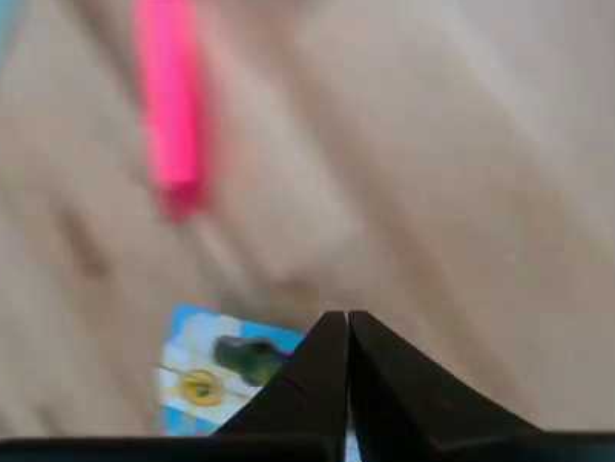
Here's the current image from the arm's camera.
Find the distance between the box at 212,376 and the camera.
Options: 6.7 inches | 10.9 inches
6.7 inches
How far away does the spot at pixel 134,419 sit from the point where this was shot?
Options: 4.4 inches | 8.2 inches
8.2 inches
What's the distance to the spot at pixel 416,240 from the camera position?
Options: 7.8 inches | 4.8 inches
4.8 inches
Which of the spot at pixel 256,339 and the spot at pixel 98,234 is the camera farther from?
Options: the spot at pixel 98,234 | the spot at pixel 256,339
the spot at pixel 98,234
